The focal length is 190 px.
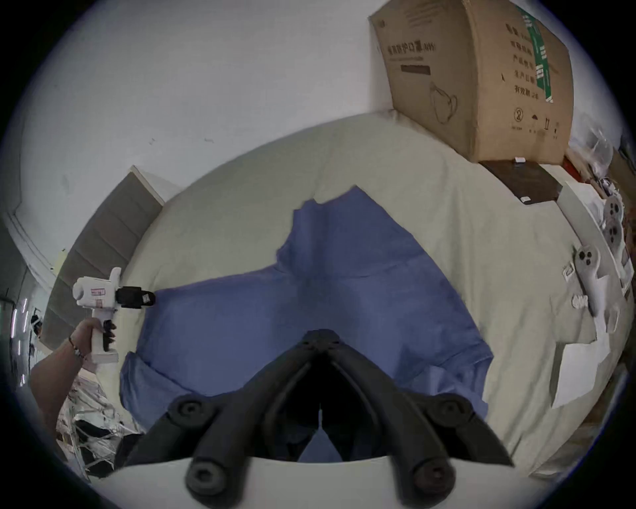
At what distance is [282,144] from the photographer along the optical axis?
2.276 ft

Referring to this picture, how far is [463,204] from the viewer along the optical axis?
0.253 meters

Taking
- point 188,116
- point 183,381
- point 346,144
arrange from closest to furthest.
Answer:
point 183,381
point 346,144
point 188,116

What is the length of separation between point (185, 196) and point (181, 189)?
0.849 feet

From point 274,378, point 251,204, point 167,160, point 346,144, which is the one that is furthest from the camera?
point 167,160

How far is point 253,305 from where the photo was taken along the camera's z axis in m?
0.268

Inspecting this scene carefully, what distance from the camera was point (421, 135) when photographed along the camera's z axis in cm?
43.4

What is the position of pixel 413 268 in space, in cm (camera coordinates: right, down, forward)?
(12.4, 1.8, 22.4)

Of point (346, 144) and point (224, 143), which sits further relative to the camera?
point (224, 143)

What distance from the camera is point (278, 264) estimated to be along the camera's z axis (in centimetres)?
29.9

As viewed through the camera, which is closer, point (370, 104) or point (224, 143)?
point (370, 104)

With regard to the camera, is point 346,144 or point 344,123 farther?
point 344,123

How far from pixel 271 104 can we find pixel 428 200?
0.813 metres

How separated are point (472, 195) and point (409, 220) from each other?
0.493ft

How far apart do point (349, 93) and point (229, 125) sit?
58.8cm

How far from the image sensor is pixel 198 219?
525 millimetres

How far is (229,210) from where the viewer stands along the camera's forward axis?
0.475 m

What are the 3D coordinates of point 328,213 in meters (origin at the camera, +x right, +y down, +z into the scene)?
(0.018, -0.074, 0.332)

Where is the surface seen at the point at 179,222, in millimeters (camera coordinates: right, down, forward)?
(-544, -127, 599)

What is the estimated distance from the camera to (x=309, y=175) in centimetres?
44.4

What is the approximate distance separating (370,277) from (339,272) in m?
0.044

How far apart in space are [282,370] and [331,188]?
0.366m

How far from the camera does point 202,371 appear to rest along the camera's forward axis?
220 mm
